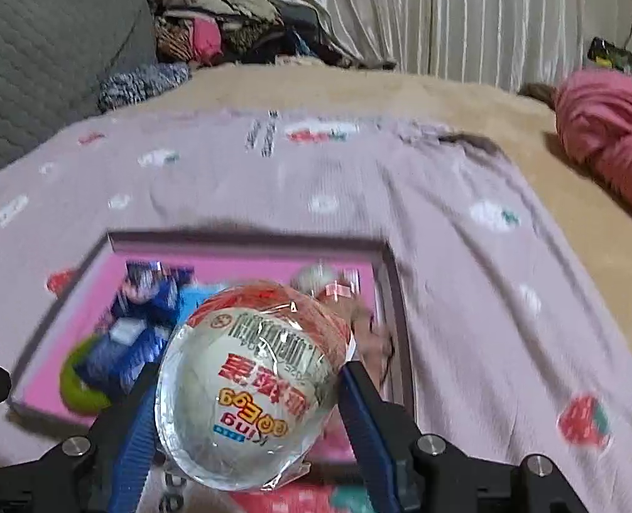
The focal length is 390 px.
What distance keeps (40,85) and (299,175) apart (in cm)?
81.4

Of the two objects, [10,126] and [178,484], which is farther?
[10,126]

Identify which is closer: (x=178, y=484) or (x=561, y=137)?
(x=178, y=484)

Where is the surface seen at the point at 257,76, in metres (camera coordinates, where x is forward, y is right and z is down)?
(1.249, -0.188, -0.639)

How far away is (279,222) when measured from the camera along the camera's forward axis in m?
0.441

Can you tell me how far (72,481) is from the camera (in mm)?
53

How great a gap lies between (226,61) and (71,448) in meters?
1.793

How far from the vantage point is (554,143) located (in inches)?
32.06

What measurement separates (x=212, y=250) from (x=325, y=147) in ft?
1.045

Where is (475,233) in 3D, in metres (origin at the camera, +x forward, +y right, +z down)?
(0.435, 0.192, -0.028)

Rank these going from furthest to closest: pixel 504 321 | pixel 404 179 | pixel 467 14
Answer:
pixel 467 14, pixel 404 179, pixel 504 321

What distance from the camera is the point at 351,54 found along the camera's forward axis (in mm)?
2241

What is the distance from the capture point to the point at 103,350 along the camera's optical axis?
9.48 inches

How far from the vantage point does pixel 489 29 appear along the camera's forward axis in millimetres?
2120

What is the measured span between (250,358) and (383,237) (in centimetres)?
34.1

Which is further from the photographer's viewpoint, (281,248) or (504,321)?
(281,248)

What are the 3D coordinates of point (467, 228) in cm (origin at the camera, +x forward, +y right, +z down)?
(44.2, 18.4, -3.5)

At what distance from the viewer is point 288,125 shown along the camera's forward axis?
736 millimetres

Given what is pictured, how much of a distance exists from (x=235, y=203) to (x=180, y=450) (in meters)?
0.402

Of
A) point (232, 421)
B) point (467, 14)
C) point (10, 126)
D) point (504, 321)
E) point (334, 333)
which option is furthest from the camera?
point (467, 14)

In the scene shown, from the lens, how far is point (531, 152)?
0.730 meters

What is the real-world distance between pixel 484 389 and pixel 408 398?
72 mm

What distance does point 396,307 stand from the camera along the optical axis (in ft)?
1.062
